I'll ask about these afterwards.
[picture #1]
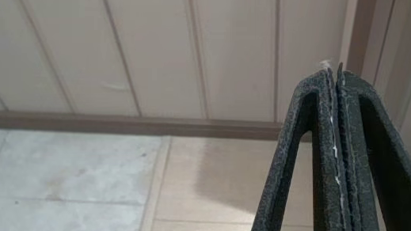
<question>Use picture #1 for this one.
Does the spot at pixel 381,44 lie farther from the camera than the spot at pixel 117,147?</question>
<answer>No.</answer>
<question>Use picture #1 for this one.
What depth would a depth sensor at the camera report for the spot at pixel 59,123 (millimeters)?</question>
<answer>About 1088 millimeters.</answer>
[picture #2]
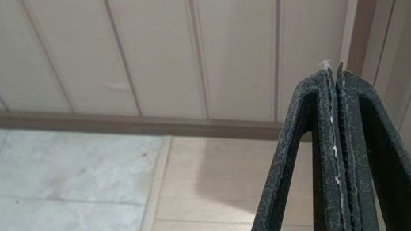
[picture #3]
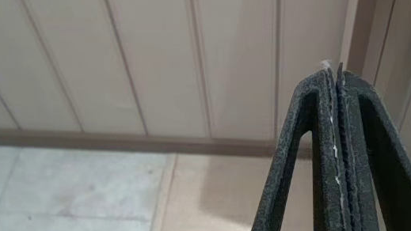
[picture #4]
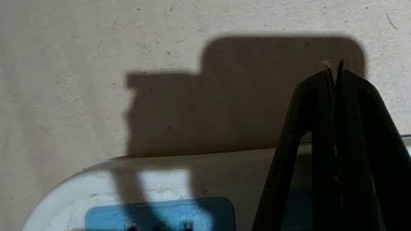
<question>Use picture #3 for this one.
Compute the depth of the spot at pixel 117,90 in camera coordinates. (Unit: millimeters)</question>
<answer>About 983 millimeters.</answer>
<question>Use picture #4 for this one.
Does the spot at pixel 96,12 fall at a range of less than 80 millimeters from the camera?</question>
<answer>No.</answer>
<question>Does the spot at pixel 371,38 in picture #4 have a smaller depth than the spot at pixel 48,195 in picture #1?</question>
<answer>Yes.</answer>
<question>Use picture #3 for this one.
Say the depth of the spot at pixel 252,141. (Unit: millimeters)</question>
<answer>About 1039 millimeters.</answer>
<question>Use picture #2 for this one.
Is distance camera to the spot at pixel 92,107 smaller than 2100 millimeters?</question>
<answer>Yes.</answer>
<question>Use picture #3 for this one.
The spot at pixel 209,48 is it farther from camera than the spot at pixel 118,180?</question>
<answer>No.</answer>
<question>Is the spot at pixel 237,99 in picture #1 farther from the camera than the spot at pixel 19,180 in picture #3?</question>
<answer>No.</answer>
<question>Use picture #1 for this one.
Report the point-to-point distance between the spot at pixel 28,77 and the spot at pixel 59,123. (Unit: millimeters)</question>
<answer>About 125 millimeters.</answer>
